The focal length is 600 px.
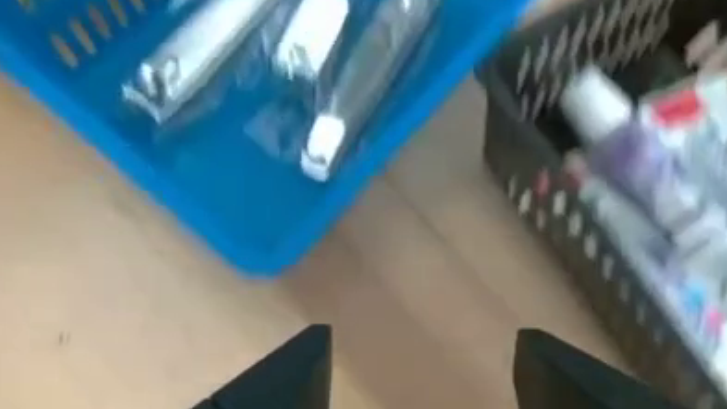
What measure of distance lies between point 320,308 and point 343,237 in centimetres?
2.3

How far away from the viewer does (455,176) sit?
7.89 inches

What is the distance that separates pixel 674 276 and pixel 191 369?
0.477 ft

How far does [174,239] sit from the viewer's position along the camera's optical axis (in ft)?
0.610

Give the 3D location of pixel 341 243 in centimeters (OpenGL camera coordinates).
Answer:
(-0.7, -1.3, -19.0)

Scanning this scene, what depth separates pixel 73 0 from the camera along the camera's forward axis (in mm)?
180

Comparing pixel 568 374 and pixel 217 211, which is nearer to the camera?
pixel 568 374

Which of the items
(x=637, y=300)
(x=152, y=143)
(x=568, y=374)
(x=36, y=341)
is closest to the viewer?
(x=568, y=374)

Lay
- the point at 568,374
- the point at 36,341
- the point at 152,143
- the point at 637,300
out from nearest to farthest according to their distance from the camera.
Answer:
the point at 568,374
the point at 637,300
the point at 36,341
the point at 152,143

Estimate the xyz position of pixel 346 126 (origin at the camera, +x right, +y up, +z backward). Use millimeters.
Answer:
(-5, 25, -196)

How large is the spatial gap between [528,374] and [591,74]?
12.8 cm

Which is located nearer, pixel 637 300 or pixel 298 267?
pixel 637 300

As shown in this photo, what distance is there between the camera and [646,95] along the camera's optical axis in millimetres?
211

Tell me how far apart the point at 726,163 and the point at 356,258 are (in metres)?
0.122

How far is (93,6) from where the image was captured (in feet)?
0.611

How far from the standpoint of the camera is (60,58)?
0.613 feet

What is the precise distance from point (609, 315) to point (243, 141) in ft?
0.411

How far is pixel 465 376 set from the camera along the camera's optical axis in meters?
0.180

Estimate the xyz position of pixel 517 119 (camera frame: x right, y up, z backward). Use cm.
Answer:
(3.9, 2.1, -15.3)

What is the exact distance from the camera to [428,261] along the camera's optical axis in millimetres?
190

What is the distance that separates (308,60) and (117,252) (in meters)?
0.085

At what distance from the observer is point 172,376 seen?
0.173 metres
